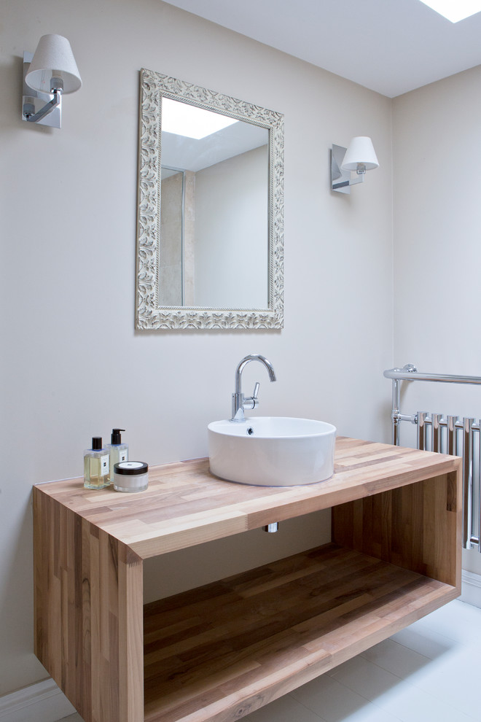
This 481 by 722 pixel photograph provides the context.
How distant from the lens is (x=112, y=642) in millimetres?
1127

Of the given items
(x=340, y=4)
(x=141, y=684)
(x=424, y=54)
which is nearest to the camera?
(x=141, y=684)

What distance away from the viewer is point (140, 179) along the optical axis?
1720mm

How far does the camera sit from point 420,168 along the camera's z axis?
2.49 metres

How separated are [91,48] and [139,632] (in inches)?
61.9

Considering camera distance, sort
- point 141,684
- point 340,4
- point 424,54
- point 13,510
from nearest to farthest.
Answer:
point 141,684 → point 13,510 → point 340,4 → point 424,54

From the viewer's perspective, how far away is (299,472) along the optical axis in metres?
1.55

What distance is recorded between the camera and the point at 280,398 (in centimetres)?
215

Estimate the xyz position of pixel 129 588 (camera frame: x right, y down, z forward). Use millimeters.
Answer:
(-220, 449, 1087)

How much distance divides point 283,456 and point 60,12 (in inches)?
55.2

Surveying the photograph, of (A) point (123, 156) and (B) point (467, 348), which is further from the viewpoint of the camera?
(B) point (467, 348)

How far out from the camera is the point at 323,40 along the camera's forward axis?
6.72 feet

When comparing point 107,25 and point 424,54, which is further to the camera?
point 424,54

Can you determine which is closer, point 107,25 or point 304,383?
point 107,25

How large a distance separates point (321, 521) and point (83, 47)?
1.94 metres

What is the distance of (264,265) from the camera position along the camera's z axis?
6.78ft

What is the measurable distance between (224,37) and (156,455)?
148 centimetres

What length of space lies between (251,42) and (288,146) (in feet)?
1.27

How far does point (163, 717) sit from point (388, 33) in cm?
225

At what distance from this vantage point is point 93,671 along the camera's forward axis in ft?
3.97

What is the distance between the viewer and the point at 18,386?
1515mm

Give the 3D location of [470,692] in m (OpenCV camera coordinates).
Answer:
(0.71, 1.02, 1.69)

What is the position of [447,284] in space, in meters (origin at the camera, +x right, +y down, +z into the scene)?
(0.91, -0.34, 2.41)
